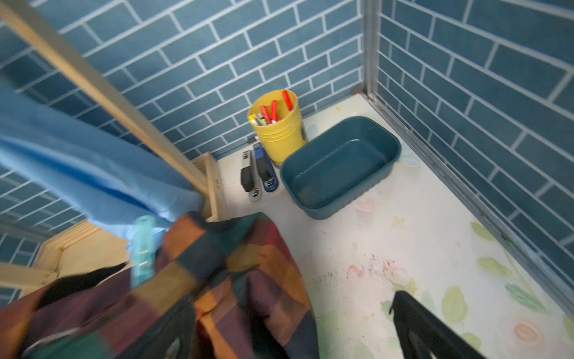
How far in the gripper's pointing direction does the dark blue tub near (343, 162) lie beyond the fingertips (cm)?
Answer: 41.8 centimeters
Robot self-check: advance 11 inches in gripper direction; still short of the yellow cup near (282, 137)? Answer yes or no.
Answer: Yes
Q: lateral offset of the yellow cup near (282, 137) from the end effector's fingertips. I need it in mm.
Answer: Left: 21 millimeters
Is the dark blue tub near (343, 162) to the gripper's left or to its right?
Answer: Right
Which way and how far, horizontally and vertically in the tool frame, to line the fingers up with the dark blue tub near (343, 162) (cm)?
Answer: Right: 13.3 centimeters, then down: 9.0 centimeters
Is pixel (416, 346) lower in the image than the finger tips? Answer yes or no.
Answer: Yes
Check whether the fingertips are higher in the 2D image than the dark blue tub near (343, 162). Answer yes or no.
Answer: No
